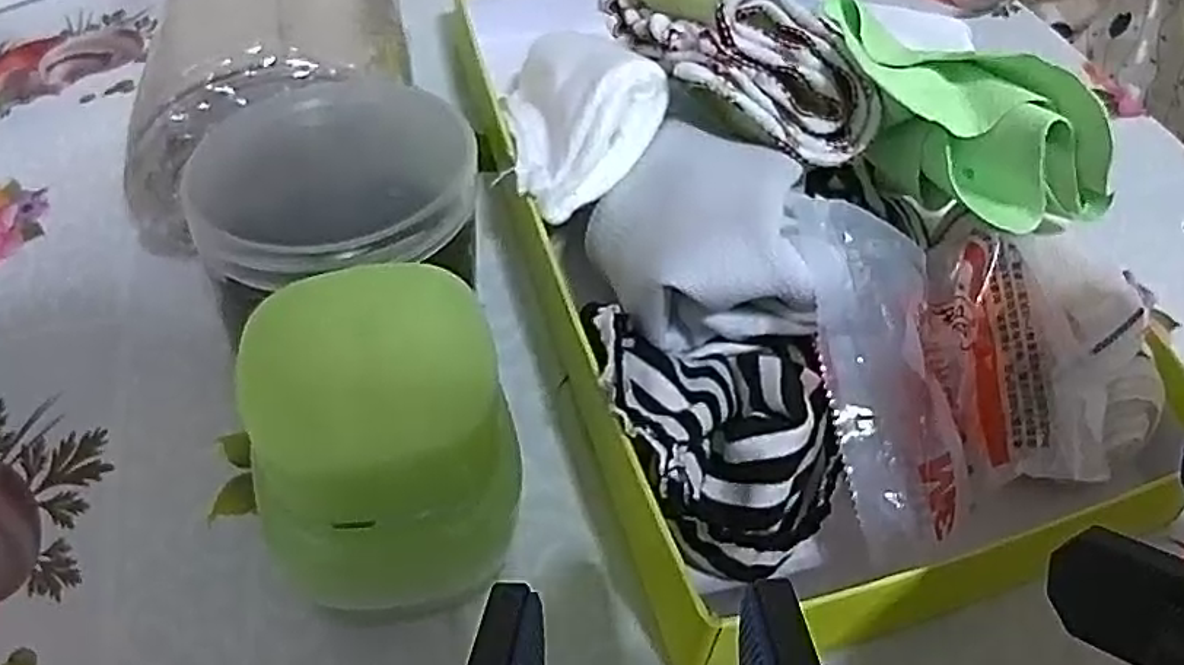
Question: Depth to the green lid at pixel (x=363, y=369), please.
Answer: 152 mm

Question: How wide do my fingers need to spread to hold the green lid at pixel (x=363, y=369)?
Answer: 46 mm

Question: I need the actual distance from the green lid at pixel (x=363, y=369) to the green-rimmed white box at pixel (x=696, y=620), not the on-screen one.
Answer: 75 mm

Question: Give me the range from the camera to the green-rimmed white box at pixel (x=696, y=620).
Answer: 160 mm

